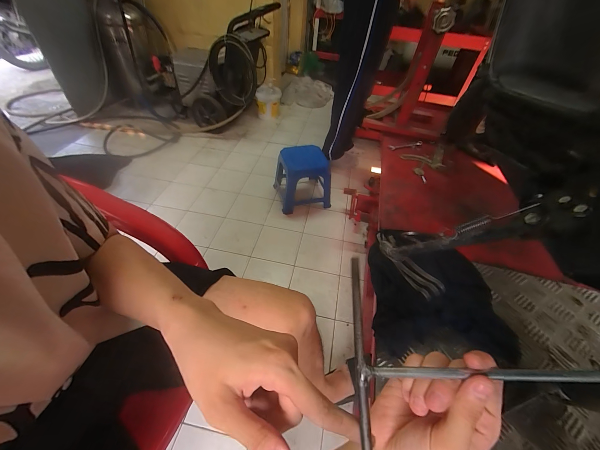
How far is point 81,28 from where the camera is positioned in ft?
4.711

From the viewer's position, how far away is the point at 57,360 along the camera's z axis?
0.786 ft

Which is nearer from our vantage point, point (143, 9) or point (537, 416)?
point (537, 416)

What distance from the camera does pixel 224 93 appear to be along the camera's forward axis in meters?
1.491

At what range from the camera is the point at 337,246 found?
1200 millimetres

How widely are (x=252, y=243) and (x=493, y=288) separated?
2.902 ft

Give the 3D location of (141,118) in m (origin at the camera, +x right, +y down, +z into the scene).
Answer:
(-1.037, -0.700, 1.669)

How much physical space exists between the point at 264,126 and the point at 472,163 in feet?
4.605

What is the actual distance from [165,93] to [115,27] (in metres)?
0.380

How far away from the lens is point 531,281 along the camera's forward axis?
55.0 cm

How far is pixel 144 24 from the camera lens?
1.469m

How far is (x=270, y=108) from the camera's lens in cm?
180.0

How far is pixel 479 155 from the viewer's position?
90.0 cm

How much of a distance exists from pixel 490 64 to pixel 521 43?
82mm

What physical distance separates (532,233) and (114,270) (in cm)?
49.0

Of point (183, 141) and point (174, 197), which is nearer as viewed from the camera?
point (174, 197)

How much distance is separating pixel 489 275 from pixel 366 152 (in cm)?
132.1

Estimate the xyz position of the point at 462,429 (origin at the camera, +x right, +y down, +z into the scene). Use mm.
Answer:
(112, 141, 176)

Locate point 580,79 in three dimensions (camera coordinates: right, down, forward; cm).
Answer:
(54.4, -28.2, 49.3)

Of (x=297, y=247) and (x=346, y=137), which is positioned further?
(x=346, y=137)

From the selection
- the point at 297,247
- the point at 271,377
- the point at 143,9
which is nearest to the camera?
the point at 271,377

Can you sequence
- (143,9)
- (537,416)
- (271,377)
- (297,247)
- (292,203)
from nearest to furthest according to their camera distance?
(271,377) < (537,416) < (297,247) < (292,203) < (143,9)

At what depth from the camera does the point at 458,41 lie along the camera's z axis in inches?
47.33
